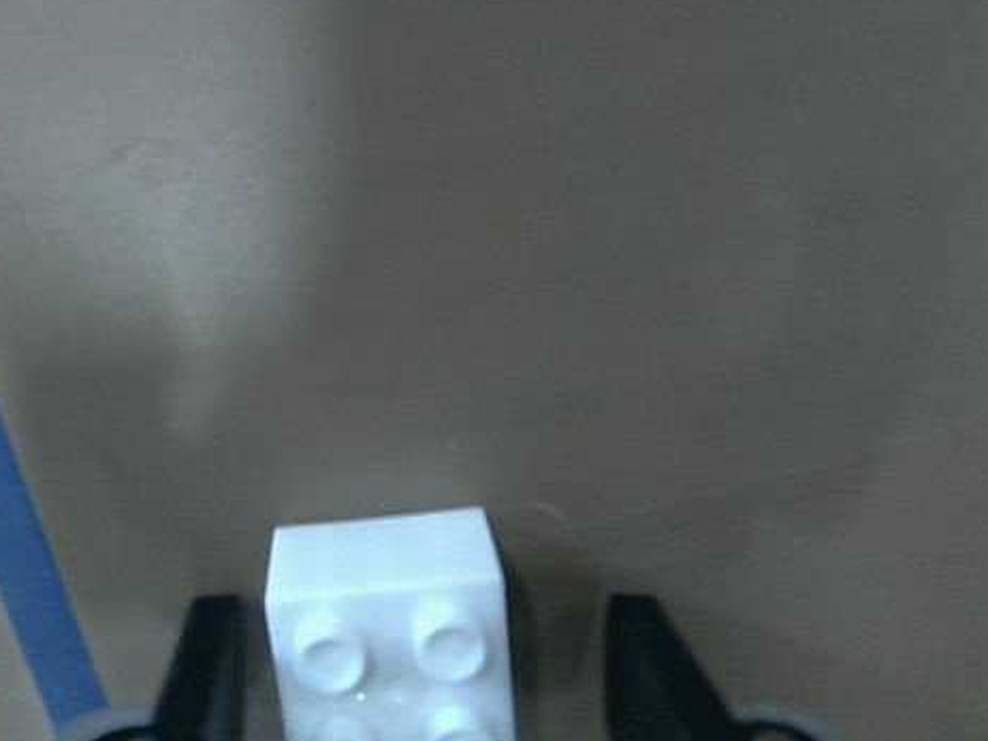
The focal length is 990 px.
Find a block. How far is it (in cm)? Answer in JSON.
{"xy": [385, 609], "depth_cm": 13.9}
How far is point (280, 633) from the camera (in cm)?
14.0
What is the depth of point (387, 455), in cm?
15.2
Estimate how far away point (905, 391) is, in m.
0.149
